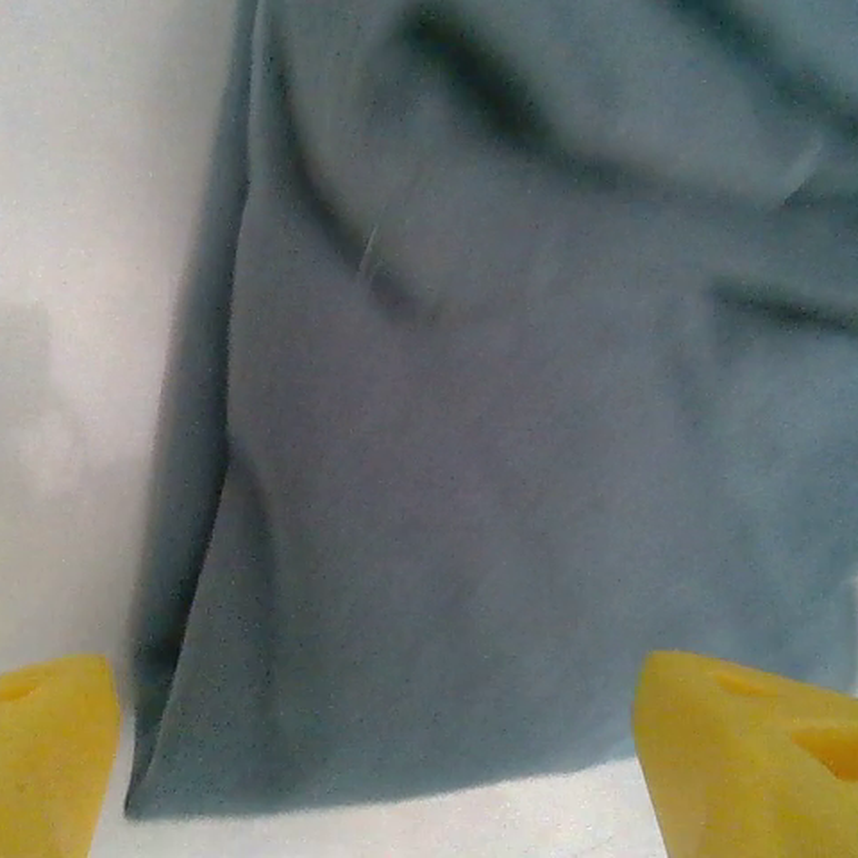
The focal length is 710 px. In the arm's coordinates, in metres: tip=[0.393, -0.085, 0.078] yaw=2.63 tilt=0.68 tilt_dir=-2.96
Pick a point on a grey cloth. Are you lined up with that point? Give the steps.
Grey cloth: at (547, 394)
Spot straight below the gripper: (255, 612)
Gap right in the picture ≈ 0.070 m
Gap up in the picture ≈ 0.039 m
Picture right, in the arm's axes = (cos(yaw), sin(yaw)) = (cos(2.63), sin(2.63)) = (-0.872, 0.490)
Picture up, in the arm's axes = (-sin(yaw), cos(yaw)) = (-0.490, -0.872)
Move = gap right * picture right + gap up * picture up = 0.070 * (-0.872, 0.490) + 0.039 * (-0.490, -0.872) = (-0.080, 0.000) m
Target = tip + move = (0.393, -0.085) + (-0.080, 0.000) = (0.313, -0.085) m
Length of the move = sqrt((-0.080)^2 + 0.000^2) = 0.080 m
Lined up (within 0.02 m)? 0.080 >= 0.02, so no
